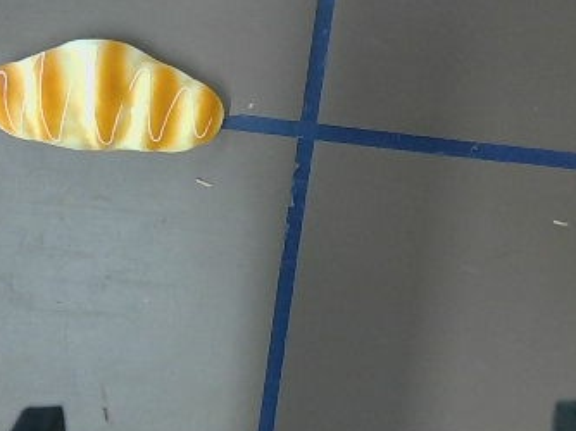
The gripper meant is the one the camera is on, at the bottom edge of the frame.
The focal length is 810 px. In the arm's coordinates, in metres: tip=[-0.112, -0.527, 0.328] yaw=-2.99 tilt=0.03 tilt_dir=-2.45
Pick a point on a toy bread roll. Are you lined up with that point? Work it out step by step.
Toy bread roll: at (102, 100)
Spot straight below the gripper: (266, 189)
Error right in the image ≈ -0.089 m
Error up in the image ≈ 0.056 m
Image right, in the arm's axes = (cos(yaw), sin(yaw)) = (cos(-2.99), sin(-2.99)) = (-0.989, -0.151)
Image up, in the arm's axes = (-sin(yaw), cos(yaw)) = (0.151, -0.989)
Move = error right × image right + error up × image up = -0.089 × (-0.989, -0.151) + 0.056 × (0.151, -0.989) = (0.096, -0.042) m
Goal = tip + move = (-0.112, -0.527) + (0.096, -0.042) = (-0.016, -0.569) m
Length of the move = √(0.096² + (-0.042)²) = 0.105 m
Lined up (within 0.02 m)? 0.105 ≥ 0.02, so no
